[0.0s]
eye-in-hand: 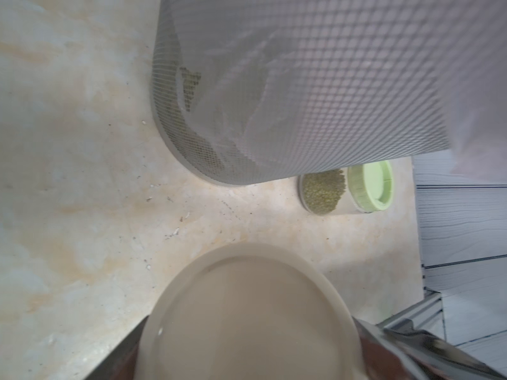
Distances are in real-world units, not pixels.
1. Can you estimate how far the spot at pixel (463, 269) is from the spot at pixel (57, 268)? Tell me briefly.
I'd say 87.2 cm.
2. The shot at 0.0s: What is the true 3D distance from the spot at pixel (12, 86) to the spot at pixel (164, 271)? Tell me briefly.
About 19.9 cm.
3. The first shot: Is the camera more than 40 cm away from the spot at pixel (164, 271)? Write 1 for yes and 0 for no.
0
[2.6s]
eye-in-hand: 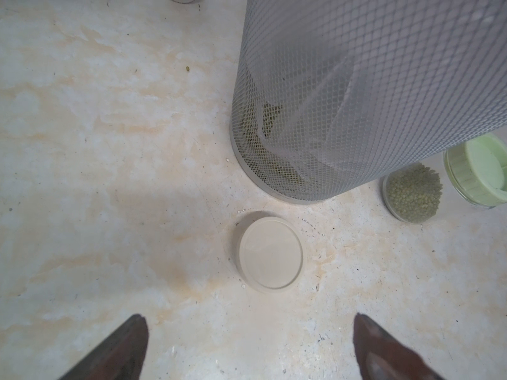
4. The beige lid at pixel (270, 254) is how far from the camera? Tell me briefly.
Roughly 23.9 cm from the viewpoint.
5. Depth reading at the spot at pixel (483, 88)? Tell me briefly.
The camera is 9.7 cm from the spot at pixel (483, 88).
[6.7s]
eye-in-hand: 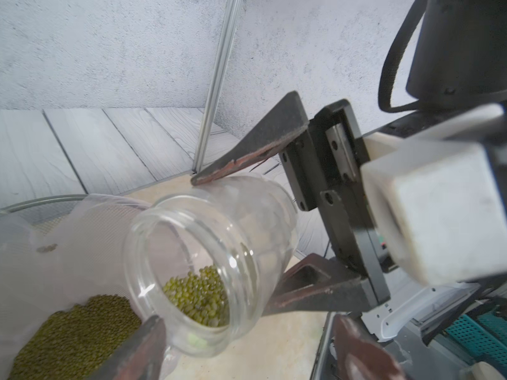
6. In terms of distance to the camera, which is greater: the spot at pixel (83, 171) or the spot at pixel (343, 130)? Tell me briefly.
The spot at pixel (83, 171) is the more distant one.
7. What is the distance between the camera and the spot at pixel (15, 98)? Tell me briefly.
Roughly 39.4 cm.
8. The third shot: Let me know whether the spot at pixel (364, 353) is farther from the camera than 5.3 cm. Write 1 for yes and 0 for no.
1
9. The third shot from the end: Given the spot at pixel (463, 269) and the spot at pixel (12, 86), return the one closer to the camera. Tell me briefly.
Looks like the spot at pixel (12, 86).
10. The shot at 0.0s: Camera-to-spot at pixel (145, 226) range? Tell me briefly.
Depth: 21.4 cm.
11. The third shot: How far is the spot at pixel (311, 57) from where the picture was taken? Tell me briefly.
64.1 cm.
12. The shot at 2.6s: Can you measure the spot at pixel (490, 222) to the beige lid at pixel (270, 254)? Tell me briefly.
It comes to 39.9 cm.
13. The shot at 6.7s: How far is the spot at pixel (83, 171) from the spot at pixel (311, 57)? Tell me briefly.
Straight line: 69.1 cm.
